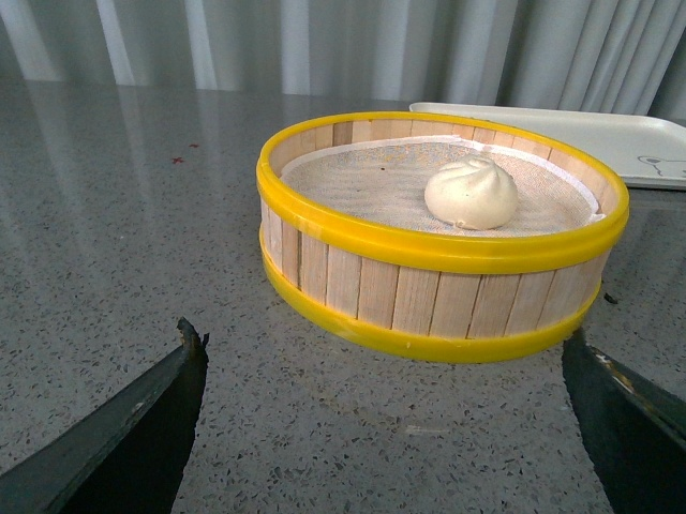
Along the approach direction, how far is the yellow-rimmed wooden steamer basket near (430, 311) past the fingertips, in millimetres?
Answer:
79 millimetres
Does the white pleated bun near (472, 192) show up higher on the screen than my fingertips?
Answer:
yes
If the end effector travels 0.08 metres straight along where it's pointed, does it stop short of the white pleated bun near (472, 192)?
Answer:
yes
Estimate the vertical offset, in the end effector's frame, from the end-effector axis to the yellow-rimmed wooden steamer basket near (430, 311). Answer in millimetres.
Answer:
46 millimetres down
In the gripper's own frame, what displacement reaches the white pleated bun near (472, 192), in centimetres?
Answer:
6.8 centimetres right, 2.1 centimetres down, 16.4 centimetres forward
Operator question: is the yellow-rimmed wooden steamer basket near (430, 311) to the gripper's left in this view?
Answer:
no
